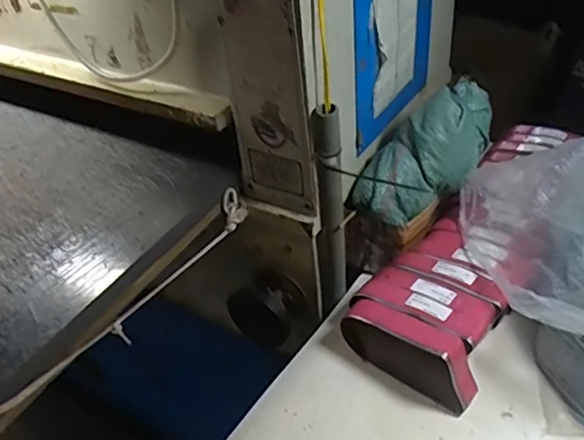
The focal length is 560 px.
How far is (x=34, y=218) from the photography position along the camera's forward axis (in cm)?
68.0

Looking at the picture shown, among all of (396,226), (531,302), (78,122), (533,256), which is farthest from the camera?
(78,122)

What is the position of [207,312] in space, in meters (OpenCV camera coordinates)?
(-0.145, 0.158, 0.968)

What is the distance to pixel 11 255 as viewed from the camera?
2.062 feet

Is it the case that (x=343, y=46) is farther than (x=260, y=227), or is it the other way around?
(x=260, y=227)

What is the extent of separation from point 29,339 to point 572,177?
1.956ft

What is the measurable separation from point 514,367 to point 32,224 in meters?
0.59

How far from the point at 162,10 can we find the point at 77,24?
0.552 feet

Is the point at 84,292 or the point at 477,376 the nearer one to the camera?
the point at 84,292

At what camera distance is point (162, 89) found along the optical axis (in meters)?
0.72

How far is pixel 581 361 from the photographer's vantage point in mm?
585

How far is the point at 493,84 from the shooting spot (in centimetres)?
225.8

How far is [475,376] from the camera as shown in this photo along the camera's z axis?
2.107ft

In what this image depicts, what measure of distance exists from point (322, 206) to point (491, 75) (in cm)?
184.2

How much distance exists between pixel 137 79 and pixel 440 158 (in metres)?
0.39

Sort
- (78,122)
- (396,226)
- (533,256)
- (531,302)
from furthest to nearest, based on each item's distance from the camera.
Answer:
(78,122) → (396,226) → (533,256) → (531,302)

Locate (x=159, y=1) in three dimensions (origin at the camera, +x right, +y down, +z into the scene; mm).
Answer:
(-157, -258, 665)

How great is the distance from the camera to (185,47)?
679mm

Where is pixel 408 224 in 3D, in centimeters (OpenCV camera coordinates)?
(15.0, 0.6, 72.0)

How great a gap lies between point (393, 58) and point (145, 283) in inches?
16.62

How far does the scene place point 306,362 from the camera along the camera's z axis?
68.1cm

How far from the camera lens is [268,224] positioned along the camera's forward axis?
755mm

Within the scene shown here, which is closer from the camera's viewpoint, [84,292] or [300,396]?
[84,292]
